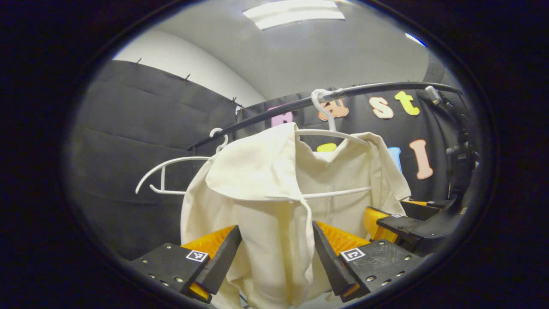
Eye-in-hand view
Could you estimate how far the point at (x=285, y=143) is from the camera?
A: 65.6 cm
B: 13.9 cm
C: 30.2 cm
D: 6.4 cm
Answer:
B
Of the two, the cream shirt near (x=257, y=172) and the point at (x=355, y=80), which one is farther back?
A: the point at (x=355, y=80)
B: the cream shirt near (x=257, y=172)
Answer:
A
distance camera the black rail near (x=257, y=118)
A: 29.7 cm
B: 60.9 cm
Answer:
A
